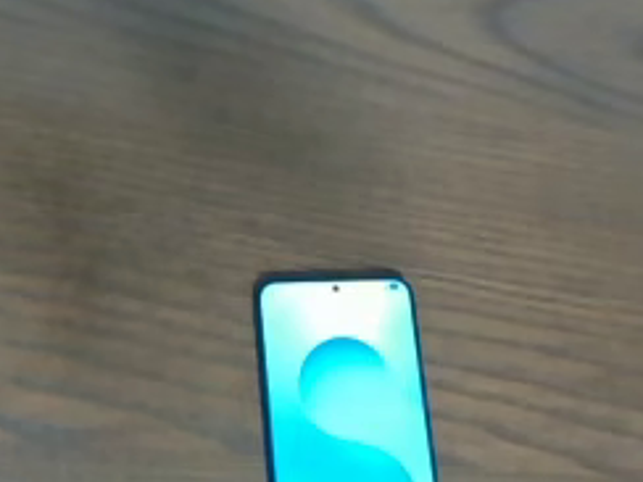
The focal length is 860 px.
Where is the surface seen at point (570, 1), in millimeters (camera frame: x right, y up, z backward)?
(142, 137, -503)

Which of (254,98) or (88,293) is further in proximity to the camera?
(254,98)

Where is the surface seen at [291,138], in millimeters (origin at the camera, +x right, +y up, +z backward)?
(-15, 50, -418)

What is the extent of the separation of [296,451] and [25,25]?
230 millimetres

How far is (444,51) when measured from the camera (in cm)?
46.3

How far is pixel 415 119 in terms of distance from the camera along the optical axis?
44.4 cm

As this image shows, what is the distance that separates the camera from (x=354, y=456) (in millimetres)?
368

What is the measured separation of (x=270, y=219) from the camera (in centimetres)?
40.1

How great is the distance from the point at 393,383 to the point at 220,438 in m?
0.082

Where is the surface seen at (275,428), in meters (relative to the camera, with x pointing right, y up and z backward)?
(-0.020, -0.080, -0.364)

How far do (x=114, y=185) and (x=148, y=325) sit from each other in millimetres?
66

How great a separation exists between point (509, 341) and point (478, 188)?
0.080 meters

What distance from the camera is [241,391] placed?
0.371 metres

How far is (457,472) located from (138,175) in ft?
0.651

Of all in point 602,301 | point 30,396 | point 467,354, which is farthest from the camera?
point 602,301

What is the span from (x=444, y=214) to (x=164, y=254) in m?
0.142

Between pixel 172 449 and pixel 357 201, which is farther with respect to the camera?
pixel 357 201

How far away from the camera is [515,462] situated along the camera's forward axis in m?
0.401

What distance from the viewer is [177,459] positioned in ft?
1.159

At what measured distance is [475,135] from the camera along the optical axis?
452mm

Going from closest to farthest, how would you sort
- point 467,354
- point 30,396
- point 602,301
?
1. point 30,396
2. point 467,354
3. point 602,301

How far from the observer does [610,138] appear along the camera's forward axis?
1.575 feet

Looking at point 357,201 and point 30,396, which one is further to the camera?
point 357,201
